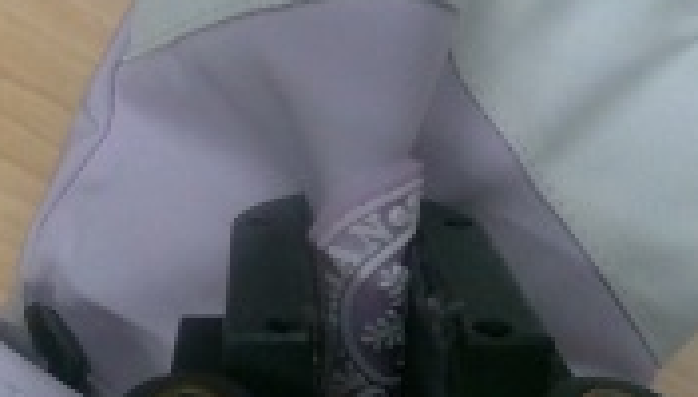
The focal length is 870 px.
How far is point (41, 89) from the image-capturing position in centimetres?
22.2

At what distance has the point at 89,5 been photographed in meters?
0.23

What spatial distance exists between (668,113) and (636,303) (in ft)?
0.09

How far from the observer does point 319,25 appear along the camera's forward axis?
0.10 metres

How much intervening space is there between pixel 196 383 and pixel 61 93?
0.17 m

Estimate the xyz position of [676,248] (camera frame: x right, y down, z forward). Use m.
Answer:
(0.047, 0.007, 0.130)

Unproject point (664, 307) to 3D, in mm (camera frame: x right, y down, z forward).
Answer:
(46, 16, 132)

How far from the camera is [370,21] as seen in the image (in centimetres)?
9.8

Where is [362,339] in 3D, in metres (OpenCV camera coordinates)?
(0.001, 0.015, 0.095)

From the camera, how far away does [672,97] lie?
12.8 centimetres

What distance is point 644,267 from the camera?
13.0 cm

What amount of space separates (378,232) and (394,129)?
1.2 centimetres

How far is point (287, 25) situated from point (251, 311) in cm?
3.4

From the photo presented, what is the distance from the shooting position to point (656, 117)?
12.8 centimetres

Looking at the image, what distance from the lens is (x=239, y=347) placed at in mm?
77

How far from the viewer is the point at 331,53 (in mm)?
98
